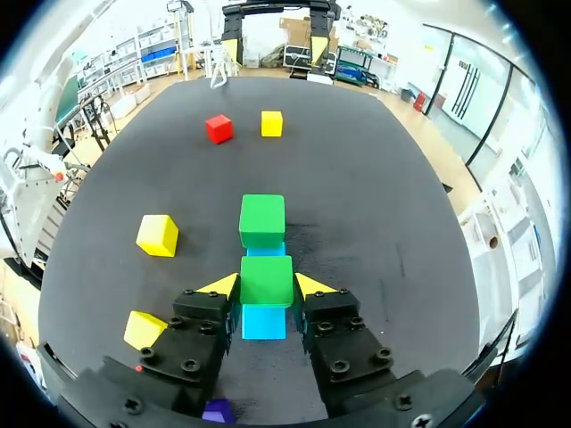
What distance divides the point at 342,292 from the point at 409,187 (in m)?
0.25

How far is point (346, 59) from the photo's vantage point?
2763 millimetres

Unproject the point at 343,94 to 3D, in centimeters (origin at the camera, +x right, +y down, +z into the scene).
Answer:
(19.6, -31.3, 42.9)

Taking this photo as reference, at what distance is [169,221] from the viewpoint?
155 millimetres

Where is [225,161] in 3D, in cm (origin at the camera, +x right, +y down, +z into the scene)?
(-6.3, -6.0, 23.9)

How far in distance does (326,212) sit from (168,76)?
4585mm

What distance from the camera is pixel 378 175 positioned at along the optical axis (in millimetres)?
246

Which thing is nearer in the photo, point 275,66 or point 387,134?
point 387,134

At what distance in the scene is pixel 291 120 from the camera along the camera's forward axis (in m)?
0.31

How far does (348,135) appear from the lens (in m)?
0.30

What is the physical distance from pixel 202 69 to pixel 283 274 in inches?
169.38

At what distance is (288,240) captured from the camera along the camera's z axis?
0.18 meters

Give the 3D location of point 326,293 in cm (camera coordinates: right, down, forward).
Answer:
(2.6, 4.3, 8.3)

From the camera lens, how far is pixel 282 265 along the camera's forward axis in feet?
0.34

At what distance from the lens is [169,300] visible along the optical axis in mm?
136

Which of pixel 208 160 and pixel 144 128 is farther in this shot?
pixel 144 128

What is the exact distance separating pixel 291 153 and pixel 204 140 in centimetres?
13.4

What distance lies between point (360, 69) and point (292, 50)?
155.7 centimetres

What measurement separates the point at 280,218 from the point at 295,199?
0.293 ft

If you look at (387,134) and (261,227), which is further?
(387,134)

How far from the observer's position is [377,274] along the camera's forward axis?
0.16 meters

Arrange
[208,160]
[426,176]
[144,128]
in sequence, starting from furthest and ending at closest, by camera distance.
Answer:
[144,128], [426,176], [208,160]

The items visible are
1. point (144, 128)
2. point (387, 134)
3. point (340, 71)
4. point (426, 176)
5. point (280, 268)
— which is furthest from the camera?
point (340, 71)
